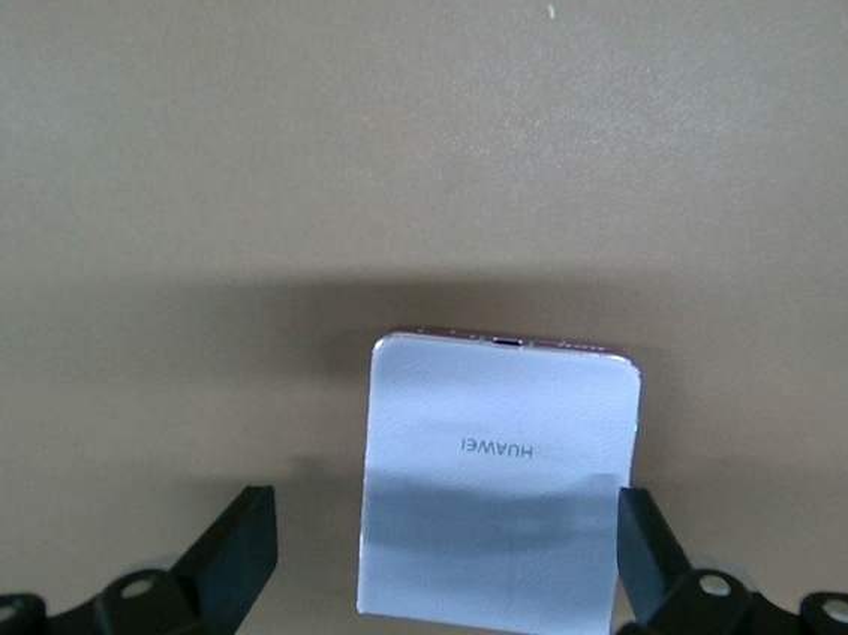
Question: Which direction and how far sideways to align the fingertips with the pale phone at (501, 436), in inches? Number only. Count right as positive.
Answer: +0.6

Question: How far off is the pale phone at (501, 436) from whoever took this picture, in inches? Number only.
Answer: 6.2

Question: In the wrist camera's image, what's the vertical gap between the pale phone at (501, 436) and the gripper's pointing direction, in inches? Number only. Use signs: + is down.
Answer: -0.8

